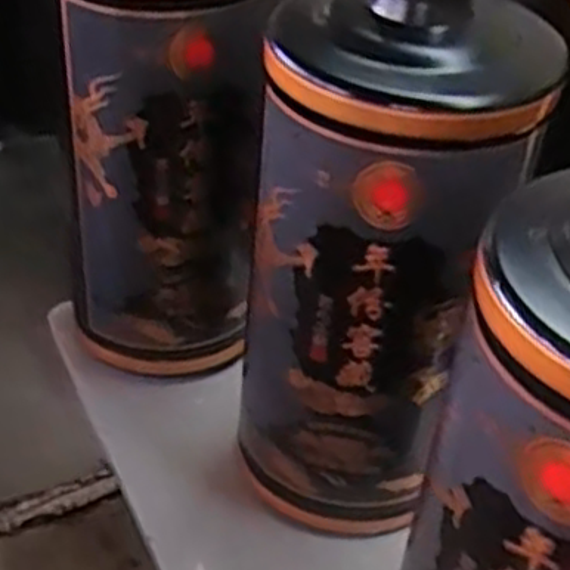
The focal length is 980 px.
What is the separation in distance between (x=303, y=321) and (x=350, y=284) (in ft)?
0.079

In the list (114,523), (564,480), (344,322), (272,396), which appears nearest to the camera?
(564,480)

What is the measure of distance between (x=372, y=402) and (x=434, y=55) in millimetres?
107

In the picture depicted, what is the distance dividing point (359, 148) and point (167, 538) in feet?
0.519

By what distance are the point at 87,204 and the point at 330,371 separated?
0.385 feet

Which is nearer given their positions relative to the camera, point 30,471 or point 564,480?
point 564,480

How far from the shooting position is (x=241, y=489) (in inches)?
13.52

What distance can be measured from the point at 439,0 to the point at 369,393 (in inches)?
4.51

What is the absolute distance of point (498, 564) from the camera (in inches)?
8.07

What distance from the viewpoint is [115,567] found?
45.7 cm

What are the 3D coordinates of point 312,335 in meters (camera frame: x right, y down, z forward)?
(0.008, 0.015, 0.291)

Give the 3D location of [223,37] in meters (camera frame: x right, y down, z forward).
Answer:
(-0.020, -0.078, 0.315)

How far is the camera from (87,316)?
0.385m

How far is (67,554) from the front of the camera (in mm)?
464

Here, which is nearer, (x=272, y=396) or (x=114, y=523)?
(x=272, y=396)

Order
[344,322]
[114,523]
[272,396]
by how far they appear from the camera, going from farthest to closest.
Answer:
1. [114,523]
2. [272,396]
3. [344,322]

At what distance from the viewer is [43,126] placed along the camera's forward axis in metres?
0.749

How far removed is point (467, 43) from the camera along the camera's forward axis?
0.260 metres

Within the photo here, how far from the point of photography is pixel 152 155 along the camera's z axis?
333mm

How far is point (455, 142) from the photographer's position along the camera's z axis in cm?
25.2

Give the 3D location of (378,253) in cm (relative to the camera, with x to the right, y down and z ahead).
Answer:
(2.5, -0.8, 26.7)
